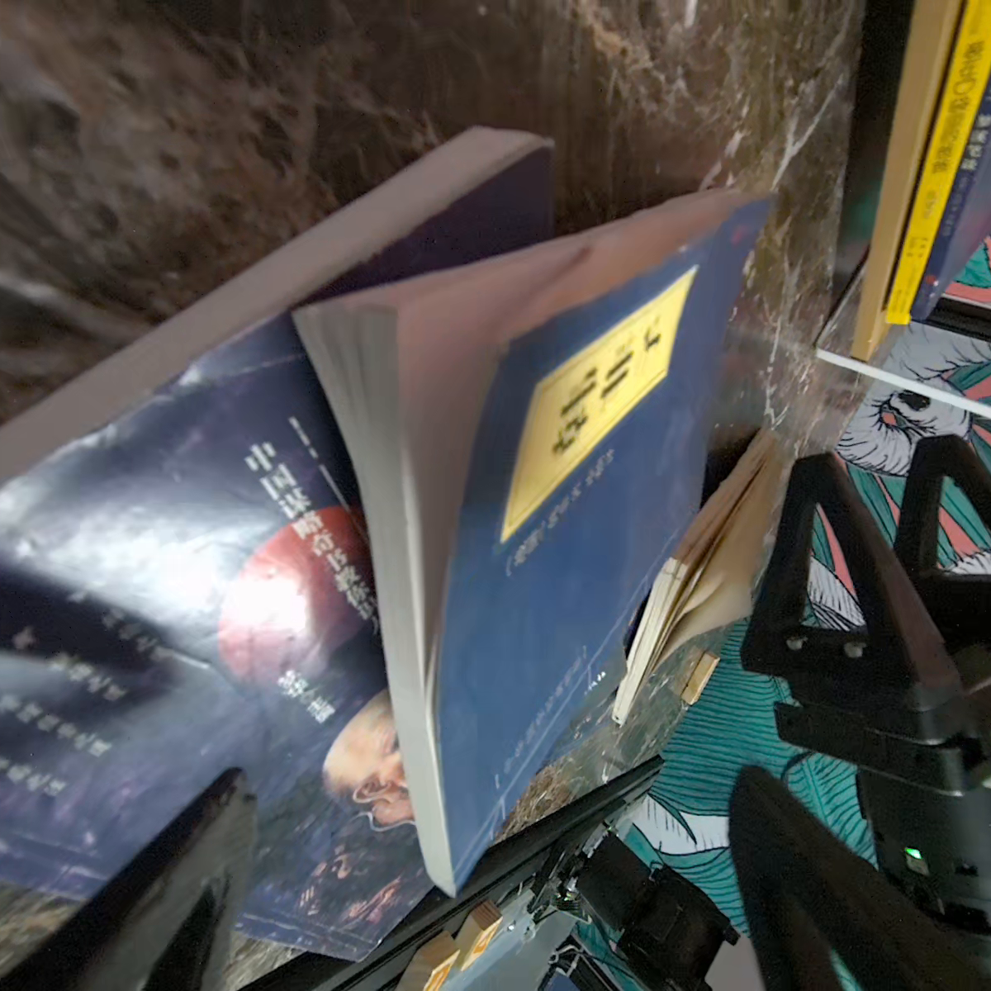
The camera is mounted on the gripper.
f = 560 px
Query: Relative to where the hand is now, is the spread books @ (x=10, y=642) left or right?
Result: left
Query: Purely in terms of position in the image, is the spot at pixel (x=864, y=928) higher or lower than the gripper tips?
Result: lower
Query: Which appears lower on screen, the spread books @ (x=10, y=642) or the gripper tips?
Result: the gripper tips
